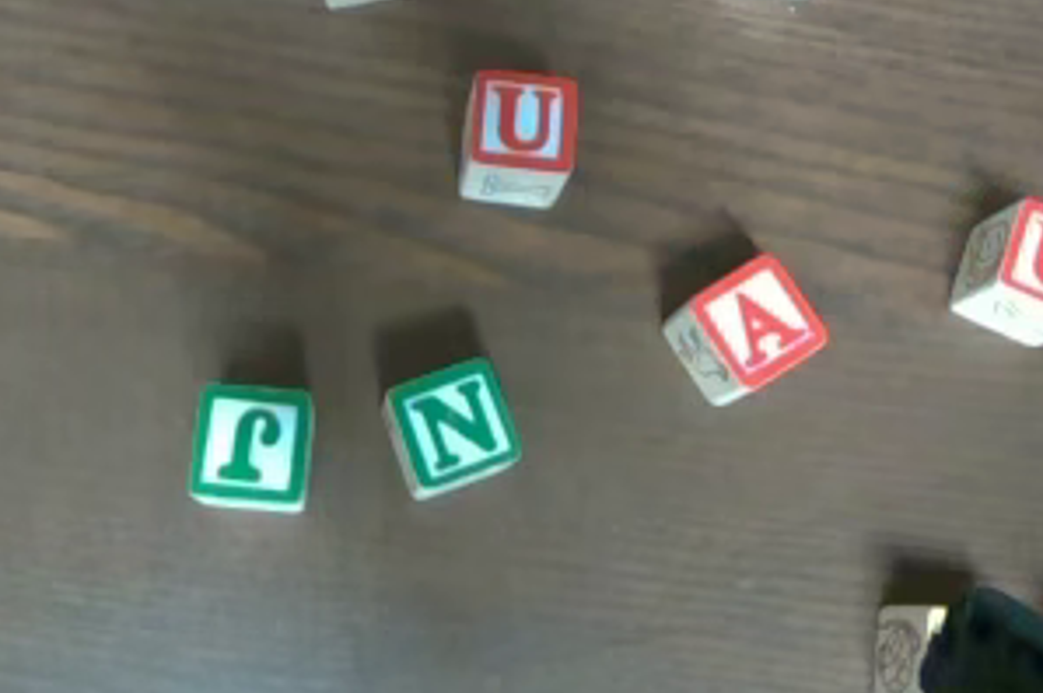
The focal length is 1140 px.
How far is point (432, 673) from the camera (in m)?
0.315
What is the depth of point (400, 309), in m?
0.345
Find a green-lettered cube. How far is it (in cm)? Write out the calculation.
Position in the image: (253, 425)
Opposite edges: (247, 505), (257, 386)
Size in the image = √((257 − 247)² + (505 − 386)²) = 119 px
Physical size ≈ 3.1 cm
Distance from the camera = focal length × physical size / size in the image = 1140 × 3.1 / 119 = 29.7 cm
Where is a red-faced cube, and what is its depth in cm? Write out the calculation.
Position in the image: (743, 334)
Opposite edges: (714, 284), (774, 378)
Size in the image = √((774 − 714)² + (378 − 284)²) = 112 px
Physical size ≈ 3.1 cm
Distance from the camera = focal length × physical size / size in the image = 1140 × 3.1 / 112 = 31.6 cm
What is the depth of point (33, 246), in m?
0.345
